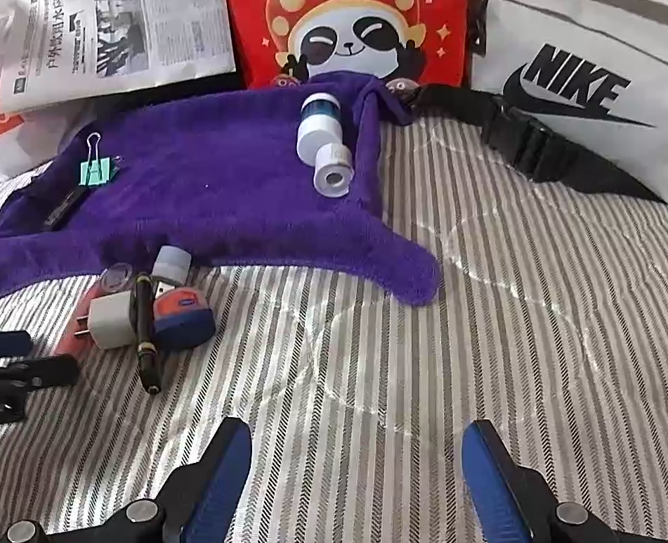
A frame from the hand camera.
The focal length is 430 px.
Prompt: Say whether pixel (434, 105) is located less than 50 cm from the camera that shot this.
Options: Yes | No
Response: Yes

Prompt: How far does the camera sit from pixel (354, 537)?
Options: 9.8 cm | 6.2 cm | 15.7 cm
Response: 15.7 cm

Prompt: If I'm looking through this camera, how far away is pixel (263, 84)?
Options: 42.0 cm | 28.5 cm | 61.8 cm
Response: 42.0 cm

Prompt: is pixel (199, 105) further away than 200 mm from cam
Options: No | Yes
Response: Yes

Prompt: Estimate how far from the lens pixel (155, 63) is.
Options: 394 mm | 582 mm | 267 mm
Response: 394 mm

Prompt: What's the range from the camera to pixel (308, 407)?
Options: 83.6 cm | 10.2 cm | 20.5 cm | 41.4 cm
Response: 20.5 cm

